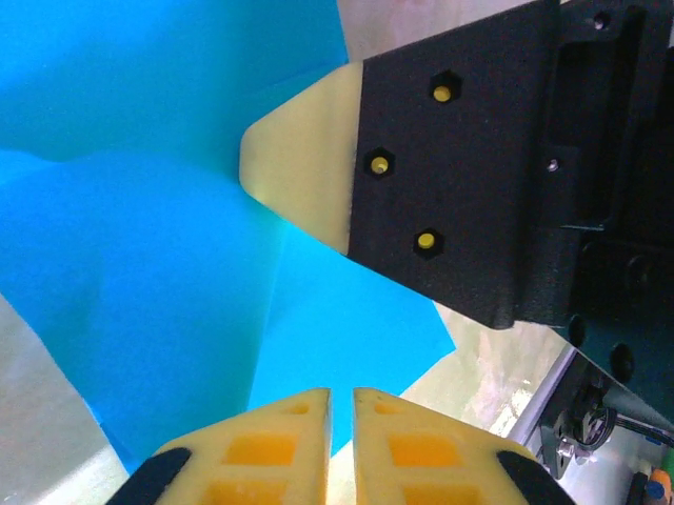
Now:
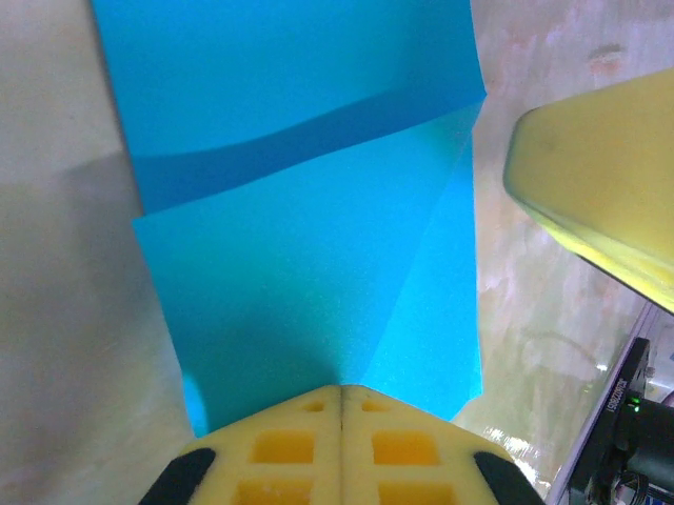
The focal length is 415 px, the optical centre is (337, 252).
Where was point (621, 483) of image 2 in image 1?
[596, 417]
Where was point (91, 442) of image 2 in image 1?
out of view
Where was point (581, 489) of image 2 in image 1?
[551, 425]
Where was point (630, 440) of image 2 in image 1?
[604, 378]
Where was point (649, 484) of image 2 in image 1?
[618, 416]
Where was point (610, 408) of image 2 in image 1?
[582, 353]
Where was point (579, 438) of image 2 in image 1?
[548, 379]
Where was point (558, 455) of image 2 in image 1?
[521, 395]
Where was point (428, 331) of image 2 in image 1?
[328, 290]
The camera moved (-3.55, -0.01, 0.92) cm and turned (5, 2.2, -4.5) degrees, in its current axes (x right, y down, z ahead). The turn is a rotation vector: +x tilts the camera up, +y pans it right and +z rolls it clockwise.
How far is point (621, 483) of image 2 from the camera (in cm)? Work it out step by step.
In image 1: (596, 417)
Lens distortion: small
Corrected for the turn = (596, 417) rotated by (-5, -2.2, 4.5) degrees = (569, 476)
Parallax in x = 569 - 621 = -52 px
Pixels from centre = 569 - 337 = 232 px
Depth = (focal length * move right - pixels from centre * move ahead) / parallax = (415 * (-3.55) - 232 * 0.92) / (-52) = (-1473.25 - 213.44) / (-52) = -1686.69 / (-52) = 32.4 cm
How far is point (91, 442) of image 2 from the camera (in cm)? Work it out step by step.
In image 1: out of view, so can't triangulate
Estimated depth ≈ 6.0 cm
